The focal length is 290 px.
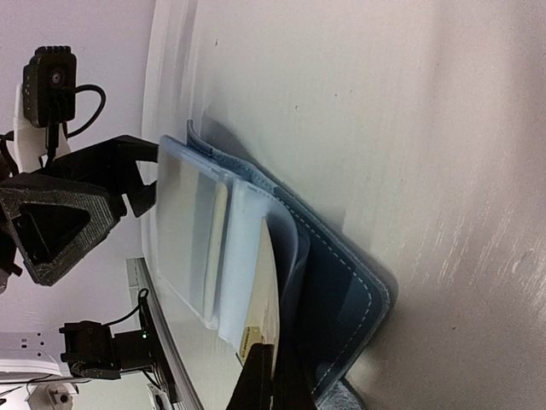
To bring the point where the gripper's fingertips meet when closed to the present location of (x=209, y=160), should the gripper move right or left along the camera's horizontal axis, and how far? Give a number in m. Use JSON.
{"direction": "left", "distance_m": 0.027}

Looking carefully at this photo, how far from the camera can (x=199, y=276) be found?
0.499 ft

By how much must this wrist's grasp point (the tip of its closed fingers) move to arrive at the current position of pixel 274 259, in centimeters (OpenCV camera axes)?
(0.3, -3.5, -0.1)

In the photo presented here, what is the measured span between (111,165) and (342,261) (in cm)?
20.0

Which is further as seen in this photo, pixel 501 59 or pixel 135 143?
pixel 135 143

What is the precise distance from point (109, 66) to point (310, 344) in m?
0.50

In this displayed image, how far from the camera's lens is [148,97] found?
37.7cm

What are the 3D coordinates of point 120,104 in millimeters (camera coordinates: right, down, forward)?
(-246, -170, 434)

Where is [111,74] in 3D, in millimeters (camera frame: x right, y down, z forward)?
(-258, -216, 407)

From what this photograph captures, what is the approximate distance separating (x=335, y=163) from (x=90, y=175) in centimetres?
18.6

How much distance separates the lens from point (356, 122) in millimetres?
74

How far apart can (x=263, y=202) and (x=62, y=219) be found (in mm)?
123

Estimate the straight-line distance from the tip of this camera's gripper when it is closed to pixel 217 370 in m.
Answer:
0.13

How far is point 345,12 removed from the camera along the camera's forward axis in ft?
0.23

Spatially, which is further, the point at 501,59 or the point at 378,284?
the point at 378,284

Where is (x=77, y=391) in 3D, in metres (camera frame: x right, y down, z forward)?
(-0.570, 0.557, 0.631)

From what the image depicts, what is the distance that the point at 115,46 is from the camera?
39.1 cm

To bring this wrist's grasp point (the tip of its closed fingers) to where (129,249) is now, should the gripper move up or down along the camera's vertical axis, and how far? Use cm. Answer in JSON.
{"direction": "down", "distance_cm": 3.6}

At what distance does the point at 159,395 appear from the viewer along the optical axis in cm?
62.5

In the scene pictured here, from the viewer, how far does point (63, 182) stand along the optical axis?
0.401 feet

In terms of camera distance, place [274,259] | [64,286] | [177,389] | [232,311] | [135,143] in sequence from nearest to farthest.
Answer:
[274,259]
[232,311]
[135,143]
[177,389]
[64,286]

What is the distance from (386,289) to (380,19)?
0.07 m

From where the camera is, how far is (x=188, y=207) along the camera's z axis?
14.8 cm

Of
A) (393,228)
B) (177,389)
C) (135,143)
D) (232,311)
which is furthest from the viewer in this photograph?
(177,389)

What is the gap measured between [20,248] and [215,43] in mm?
165

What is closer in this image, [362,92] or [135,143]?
[362,92]

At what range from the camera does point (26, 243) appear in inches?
4.95
